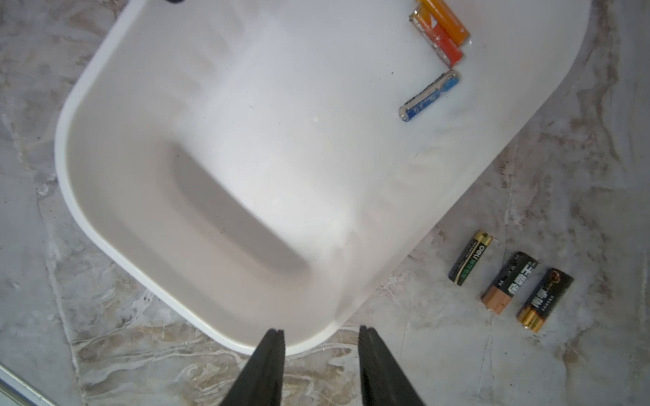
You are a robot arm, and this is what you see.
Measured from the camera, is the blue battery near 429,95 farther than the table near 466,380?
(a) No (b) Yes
(a) No
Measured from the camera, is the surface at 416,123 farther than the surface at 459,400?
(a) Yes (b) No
(b) No
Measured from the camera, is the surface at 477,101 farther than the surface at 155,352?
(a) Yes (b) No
(b) No
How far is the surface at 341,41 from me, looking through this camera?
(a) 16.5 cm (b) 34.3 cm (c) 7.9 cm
(a) 16.5 cm
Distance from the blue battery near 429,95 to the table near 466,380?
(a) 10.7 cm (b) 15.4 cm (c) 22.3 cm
(c) 22.3 cm
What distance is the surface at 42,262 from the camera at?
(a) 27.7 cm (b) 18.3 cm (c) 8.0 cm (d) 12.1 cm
(b) 18.3 cm
